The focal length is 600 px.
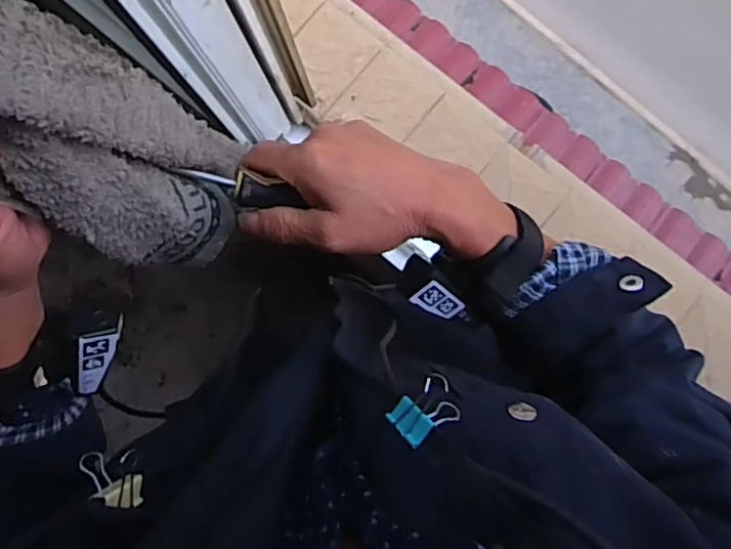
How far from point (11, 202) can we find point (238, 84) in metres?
0.318

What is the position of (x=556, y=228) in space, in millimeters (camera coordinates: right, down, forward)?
(234, -56, 732)

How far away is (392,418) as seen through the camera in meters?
0.310

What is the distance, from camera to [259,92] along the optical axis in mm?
603

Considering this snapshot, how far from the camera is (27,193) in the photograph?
277mm

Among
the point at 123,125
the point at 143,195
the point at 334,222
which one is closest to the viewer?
the point at 123,125

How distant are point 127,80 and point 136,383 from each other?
1.332 m

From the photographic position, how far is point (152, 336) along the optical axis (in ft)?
4.932

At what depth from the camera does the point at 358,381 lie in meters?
0.334

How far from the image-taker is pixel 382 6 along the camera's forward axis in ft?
5.003

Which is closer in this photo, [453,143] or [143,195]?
[143,195]

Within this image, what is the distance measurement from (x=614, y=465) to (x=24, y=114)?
29.7cm

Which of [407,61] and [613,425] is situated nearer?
[613,425]

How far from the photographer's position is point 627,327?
395mm

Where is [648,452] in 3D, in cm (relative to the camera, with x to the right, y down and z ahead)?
(14.7, 9.2, 31.0)

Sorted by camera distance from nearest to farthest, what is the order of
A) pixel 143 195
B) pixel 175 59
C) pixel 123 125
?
pixel 123 125
pixel 143 195
pixel 175 59

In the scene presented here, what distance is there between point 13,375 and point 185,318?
1195 mm

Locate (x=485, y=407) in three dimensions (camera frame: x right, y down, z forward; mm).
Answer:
(66, 73, 328)

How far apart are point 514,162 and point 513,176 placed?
1.8 cm

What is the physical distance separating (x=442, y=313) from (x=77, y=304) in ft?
4.144

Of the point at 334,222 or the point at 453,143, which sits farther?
the point at 453,143

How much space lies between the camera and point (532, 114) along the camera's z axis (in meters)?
1.493

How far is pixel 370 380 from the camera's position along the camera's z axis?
0.333m
